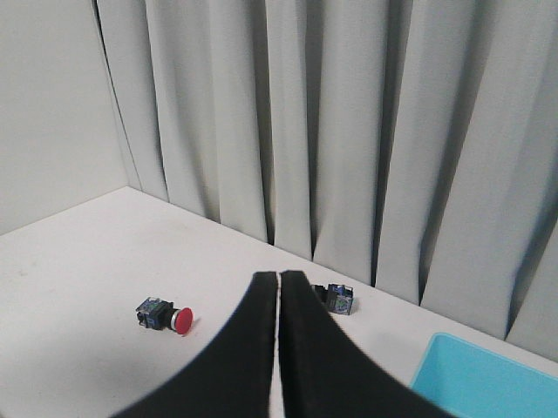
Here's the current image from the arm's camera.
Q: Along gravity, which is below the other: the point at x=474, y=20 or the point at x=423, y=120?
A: the point at x=423, y=120
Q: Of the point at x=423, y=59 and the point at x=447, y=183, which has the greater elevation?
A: the point at x=423, y=59
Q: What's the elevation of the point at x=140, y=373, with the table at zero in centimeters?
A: 0.0 cm
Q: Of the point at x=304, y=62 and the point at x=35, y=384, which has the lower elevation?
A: the point at x=35, y=384
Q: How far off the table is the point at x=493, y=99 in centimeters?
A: 34.3 cm
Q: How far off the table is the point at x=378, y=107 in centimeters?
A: 30.5 cm
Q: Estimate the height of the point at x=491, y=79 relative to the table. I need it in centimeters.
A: 36.3 cm
